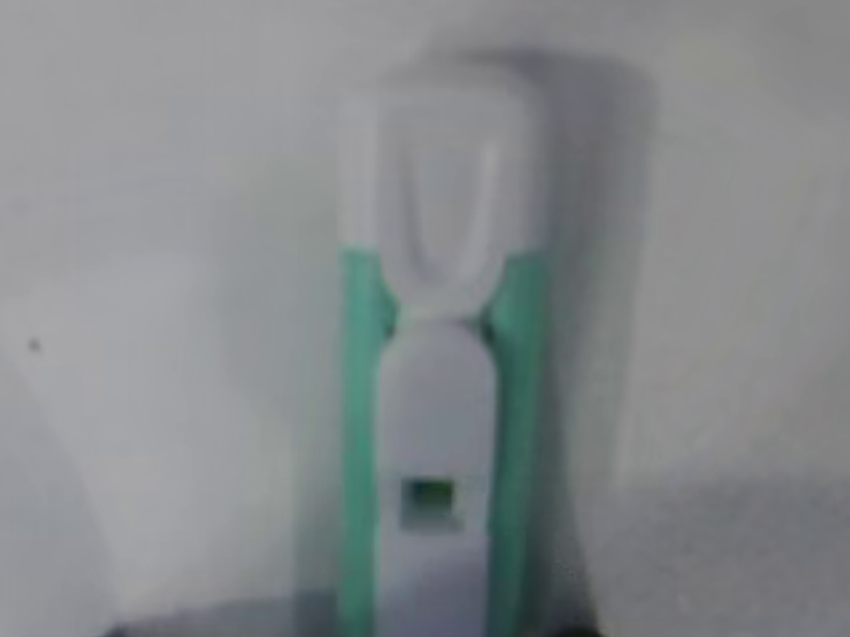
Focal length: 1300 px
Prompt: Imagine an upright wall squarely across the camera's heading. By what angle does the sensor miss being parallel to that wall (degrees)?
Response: 73°

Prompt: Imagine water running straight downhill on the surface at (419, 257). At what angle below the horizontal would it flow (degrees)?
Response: 5°

